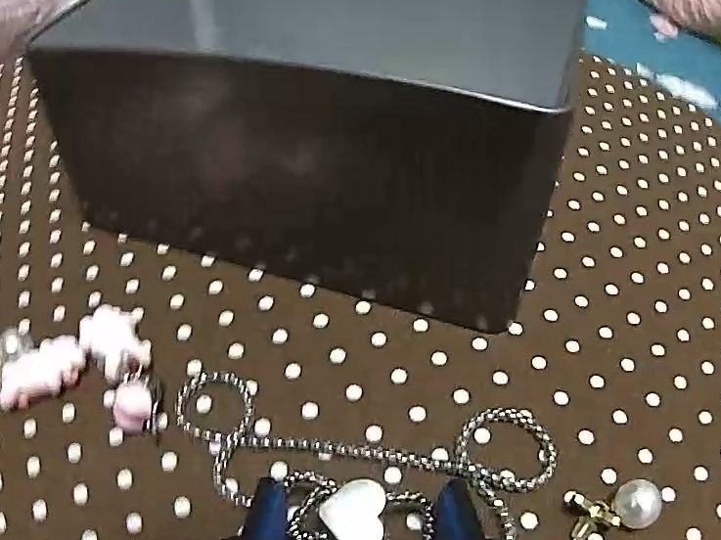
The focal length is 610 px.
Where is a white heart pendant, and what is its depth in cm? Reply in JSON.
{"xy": [351, 512], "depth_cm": 12.1}
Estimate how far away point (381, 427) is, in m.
0.144
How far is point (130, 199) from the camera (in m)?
0.166
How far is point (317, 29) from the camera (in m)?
0.125
